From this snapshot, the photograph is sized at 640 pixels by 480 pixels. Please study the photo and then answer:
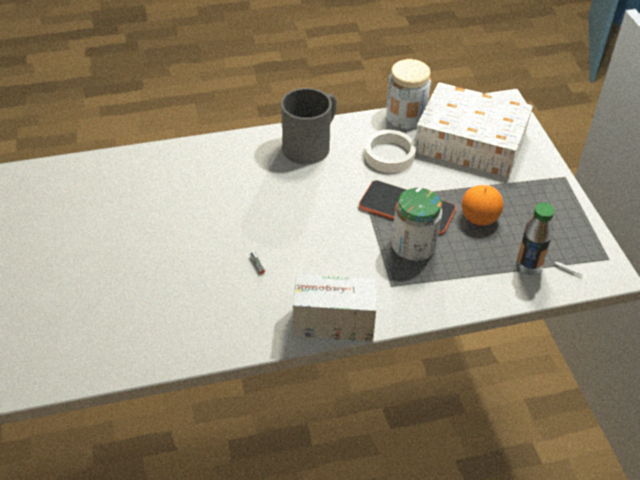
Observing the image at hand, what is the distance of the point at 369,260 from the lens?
147.9 centimetres

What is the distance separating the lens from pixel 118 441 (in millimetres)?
2105

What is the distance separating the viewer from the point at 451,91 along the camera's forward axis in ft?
5.538

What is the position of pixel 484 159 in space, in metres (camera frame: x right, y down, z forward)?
(0.300, -0.147, 1.615)

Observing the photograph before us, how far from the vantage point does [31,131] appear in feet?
9.427

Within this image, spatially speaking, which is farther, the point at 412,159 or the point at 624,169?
the point at 624,169

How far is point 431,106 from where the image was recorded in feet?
5.431

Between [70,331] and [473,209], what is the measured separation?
684 mm

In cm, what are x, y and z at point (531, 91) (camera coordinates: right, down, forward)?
(73.0, -51.3, 306.3)

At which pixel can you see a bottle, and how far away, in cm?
[536, 240], 140.1 cm

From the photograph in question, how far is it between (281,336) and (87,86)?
1.949 m

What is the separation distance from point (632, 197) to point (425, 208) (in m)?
0.640

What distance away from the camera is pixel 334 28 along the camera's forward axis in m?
3.307

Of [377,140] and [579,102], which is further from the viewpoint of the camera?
[579,102]

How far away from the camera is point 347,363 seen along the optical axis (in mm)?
2269

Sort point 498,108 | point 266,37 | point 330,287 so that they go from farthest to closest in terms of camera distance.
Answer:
point 266,37 > point 498,108 > point 330,287

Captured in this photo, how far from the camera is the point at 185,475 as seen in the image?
2047mm

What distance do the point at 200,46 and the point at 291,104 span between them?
168.7 cm
